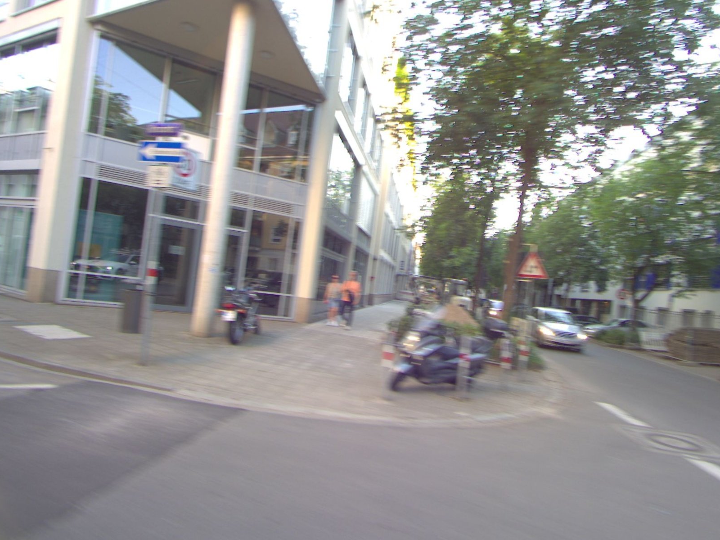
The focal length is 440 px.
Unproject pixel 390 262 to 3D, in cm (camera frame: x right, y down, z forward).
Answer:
(272, -64, 3929)

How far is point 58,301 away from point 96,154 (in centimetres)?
355

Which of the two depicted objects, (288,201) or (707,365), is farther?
(707,365)

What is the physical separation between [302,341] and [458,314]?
7.23 metres

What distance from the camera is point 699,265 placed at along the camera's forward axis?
68.2 ft

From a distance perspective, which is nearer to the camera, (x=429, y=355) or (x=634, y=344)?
(x=429, y=355)

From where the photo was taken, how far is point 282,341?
377 inches

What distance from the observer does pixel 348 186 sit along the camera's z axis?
17596mm

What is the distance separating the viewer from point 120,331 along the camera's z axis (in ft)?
26.9

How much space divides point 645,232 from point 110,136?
2538 centimetres

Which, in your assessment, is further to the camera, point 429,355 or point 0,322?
point 0,322

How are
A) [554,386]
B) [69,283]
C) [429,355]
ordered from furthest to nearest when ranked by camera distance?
[69,283] > [554,386] > [429,355]

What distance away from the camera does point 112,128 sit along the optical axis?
42.6 feet

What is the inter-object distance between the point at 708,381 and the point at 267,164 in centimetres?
1547

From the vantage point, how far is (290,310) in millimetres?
14552

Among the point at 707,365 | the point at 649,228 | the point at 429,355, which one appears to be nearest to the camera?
the point at 429,355

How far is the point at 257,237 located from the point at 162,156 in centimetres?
1609

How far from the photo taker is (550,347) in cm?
1782

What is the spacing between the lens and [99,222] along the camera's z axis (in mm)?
11340

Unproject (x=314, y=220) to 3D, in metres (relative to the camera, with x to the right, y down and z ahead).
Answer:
(-1.36, -1.42, 13.48)

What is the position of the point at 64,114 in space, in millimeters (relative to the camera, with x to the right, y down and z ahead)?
(-6910, -3507, 10797)

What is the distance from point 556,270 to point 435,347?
1185 inches

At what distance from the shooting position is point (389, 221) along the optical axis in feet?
111
